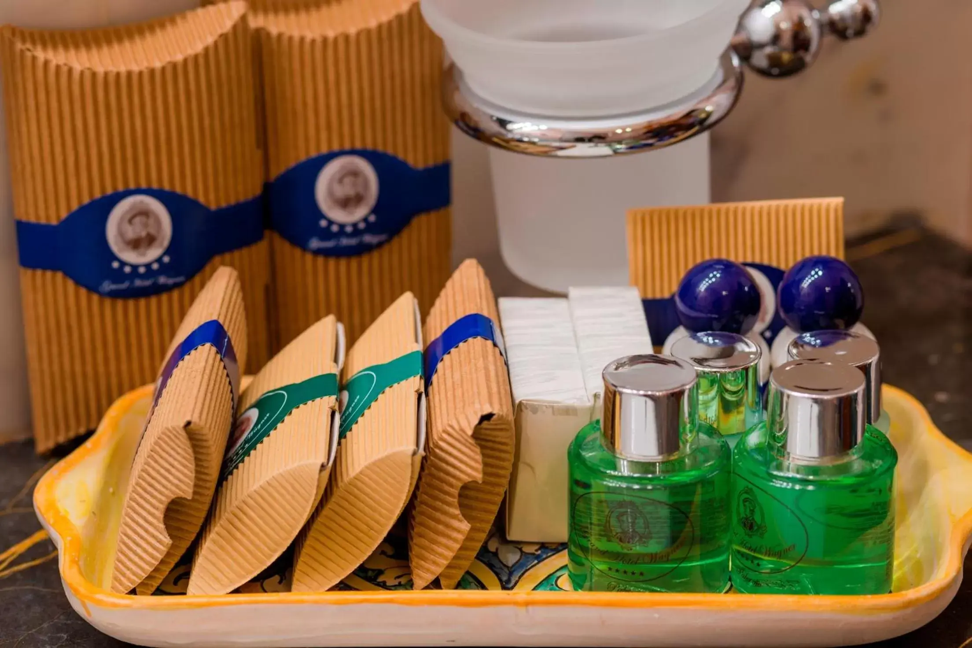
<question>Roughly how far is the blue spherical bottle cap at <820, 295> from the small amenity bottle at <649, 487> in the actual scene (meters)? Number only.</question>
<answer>0.094</answer>
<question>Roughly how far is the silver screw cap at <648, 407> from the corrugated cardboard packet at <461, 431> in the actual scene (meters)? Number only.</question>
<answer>0.052</answer>
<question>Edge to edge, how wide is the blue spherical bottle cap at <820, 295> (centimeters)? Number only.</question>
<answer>2.6</answer>
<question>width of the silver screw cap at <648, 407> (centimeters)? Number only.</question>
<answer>2.5</answer>
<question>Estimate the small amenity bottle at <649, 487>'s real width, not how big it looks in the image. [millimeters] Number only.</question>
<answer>42</answer>
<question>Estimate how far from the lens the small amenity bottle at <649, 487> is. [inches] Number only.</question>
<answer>20.6</answer>
